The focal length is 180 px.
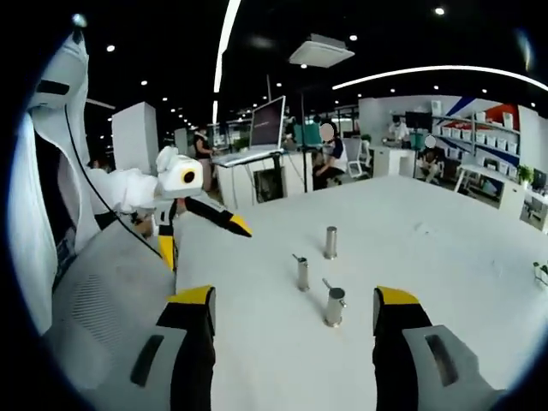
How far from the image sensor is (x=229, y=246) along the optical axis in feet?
1.38

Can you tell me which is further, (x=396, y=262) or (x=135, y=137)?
(x=135, y=137)

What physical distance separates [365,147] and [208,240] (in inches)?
141.12

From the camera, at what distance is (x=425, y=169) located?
3.01 meters

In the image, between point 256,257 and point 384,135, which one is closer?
point 256,257

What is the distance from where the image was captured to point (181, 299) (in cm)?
8.0

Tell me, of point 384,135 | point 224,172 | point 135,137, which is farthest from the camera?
point 384,135

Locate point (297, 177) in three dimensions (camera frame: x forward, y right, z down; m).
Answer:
(2.260, 0.157, -0.398)

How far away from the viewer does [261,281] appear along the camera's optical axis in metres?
0.30

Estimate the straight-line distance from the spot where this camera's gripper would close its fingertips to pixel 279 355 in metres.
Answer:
0.13

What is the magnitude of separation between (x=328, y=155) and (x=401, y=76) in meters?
4.07

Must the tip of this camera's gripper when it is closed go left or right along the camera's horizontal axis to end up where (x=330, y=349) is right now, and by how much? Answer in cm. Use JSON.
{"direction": "right", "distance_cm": 5.2}

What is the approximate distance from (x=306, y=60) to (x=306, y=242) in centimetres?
350.8

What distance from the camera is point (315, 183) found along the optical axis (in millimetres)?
2454

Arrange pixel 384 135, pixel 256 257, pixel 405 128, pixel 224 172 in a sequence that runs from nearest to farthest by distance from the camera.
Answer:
1. pixel 256 257
2. pixel 224 172
3. pixel 405 128
4. pixel 384 135

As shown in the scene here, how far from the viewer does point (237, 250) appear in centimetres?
40.0

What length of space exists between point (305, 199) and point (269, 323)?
1.679 feet

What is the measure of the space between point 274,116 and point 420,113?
370.8 cm

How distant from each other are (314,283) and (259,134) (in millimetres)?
813

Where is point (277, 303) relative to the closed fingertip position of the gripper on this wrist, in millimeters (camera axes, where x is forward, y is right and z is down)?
(131, -15, 84)

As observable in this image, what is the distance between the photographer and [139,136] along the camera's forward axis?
281.3cm

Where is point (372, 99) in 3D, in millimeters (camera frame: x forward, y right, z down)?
(4675, 2874, -3592)

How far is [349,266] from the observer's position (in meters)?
0.32

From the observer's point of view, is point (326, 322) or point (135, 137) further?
point (135, 137)

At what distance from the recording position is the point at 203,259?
37.2 cm

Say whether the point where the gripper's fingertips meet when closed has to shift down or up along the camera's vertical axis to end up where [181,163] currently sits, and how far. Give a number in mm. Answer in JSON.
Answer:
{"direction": "up", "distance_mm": 134}

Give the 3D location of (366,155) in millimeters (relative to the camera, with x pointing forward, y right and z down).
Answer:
(3267, 1610, -1075)
